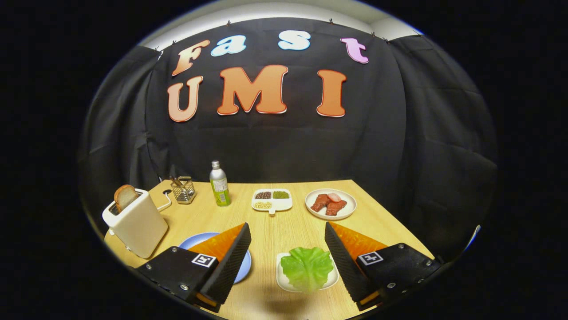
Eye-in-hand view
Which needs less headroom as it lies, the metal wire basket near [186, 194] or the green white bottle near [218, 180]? metal wire basket
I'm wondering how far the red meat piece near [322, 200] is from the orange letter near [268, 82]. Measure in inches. 26.2
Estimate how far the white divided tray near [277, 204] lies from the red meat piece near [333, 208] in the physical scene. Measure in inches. 8.2
